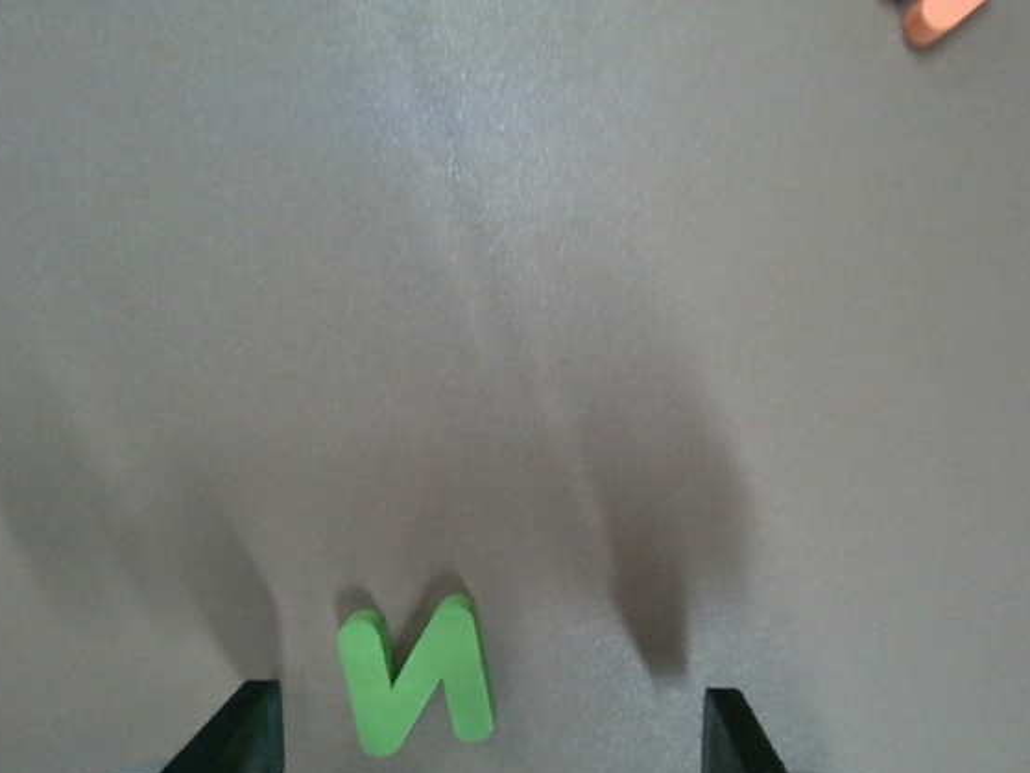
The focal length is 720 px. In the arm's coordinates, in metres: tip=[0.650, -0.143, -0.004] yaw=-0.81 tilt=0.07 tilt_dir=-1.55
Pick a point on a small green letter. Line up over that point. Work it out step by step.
Small green letter: pixel (388, 700)
Spot straight below the gripper: (494, 721)
Offset right in the image ≈ -0.023 m
Offset up in the image ≈ 0.009 m
Image right, in the arm's axes = (cos(yaw), sin(yaw)) = (cos(-0.81), sin(-0.81)) = (0.689, -0.724)
Image up, in the arm's axes = (-sin(yaw), cos(yaw)) = (0.724, 0.689)
Move = offset right × image right + offset up × image up = -0.023 × (0.689, -0.724) + 0.009 × (0.724, 0.689) = (-0.009, 0.023) m
Target = tip + move = (0.650, -0.143) + (-0.009, 0.023) = (0.641, -0.120) m
Length of the move = √((-0.009)² + 0.023²) = 0.025 m
Lined up before the move (within 0.02 m)? 0.025 ≥ 0.02, so no
